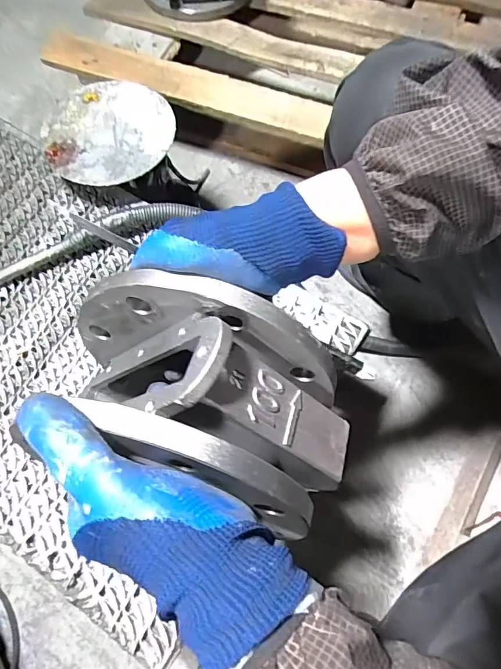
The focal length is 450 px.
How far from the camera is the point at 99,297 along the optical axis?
31.4 cm

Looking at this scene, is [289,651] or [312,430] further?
[312,430]

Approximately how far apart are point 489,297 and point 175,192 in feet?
1.71

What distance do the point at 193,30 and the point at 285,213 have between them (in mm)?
675

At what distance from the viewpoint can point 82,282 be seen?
53.9 cm

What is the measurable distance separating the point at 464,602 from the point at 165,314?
28.0 cm

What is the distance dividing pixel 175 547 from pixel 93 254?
441 millimetres

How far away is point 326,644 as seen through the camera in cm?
17.2

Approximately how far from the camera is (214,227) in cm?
27.5

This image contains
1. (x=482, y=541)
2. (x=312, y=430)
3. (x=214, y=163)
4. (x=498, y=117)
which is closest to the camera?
(x=498, y=117)

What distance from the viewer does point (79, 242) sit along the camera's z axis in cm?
52.8

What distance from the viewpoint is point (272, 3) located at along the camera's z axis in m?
0.79

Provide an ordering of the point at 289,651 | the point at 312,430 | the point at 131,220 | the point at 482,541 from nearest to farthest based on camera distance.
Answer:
1. the point at 289,651
2. the point at 312,430
3. the point at 482,541
4. the point at 131,220

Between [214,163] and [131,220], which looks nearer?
[131,220]

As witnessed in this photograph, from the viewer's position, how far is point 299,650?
0.17 meters

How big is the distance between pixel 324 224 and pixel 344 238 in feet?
0.05

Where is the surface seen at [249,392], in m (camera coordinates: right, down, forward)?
(-0.001, 0.036, 0.273)

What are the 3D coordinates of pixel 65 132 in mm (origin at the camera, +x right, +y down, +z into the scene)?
(-231, -252, 556)

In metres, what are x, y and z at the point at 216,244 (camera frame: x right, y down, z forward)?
(-0.021, -0.055, 0.271)

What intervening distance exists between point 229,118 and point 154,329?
53.2 cm

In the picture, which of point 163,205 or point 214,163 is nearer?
point 163,205

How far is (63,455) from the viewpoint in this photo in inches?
7.93

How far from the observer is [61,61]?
718 mm
